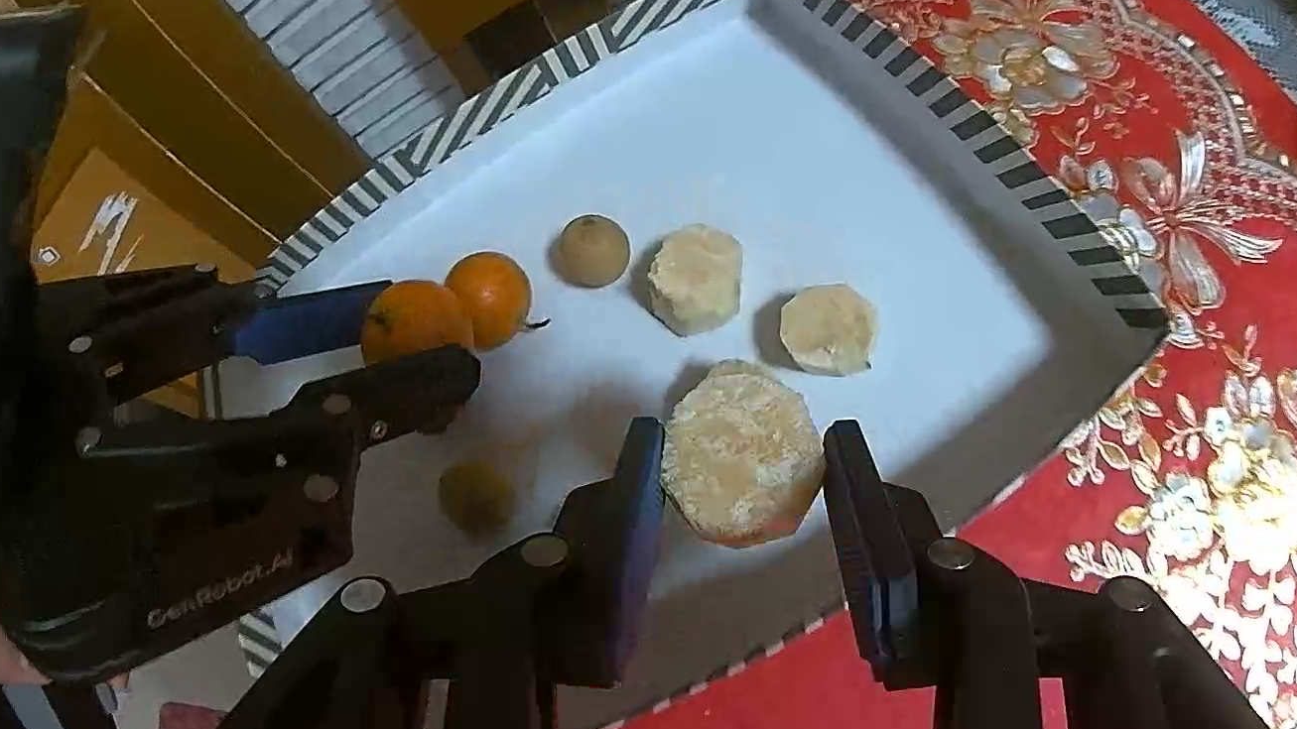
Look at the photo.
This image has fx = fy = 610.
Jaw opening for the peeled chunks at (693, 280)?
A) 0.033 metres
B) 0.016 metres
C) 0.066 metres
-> A
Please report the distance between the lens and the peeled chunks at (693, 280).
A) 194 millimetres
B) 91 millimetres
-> A
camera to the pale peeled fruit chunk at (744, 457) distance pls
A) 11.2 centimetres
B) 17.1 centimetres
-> A
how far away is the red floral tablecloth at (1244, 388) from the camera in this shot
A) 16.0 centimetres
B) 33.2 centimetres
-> A
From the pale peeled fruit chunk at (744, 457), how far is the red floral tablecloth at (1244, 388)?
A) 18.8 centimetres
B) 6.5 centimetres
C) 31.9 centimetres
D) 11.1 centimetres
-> A
